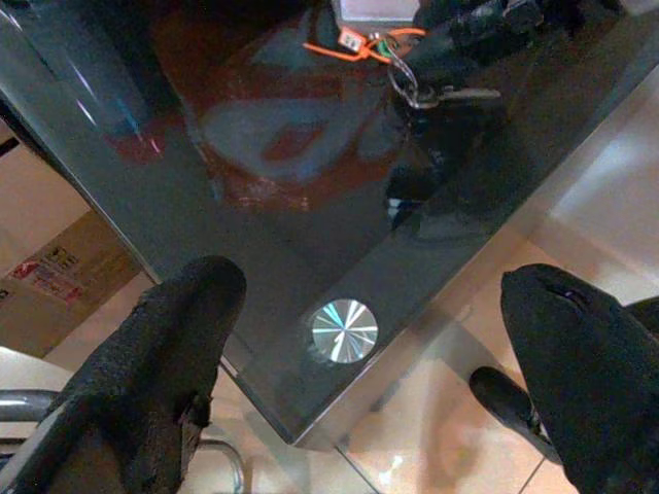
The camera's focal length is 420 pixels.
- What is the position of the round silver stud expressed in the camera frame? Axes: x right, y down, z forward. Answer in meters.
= 0.006, 0.037, 0.193
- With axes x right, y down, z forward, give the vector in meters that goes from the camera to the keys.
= 0.052, -0.096, 0.247
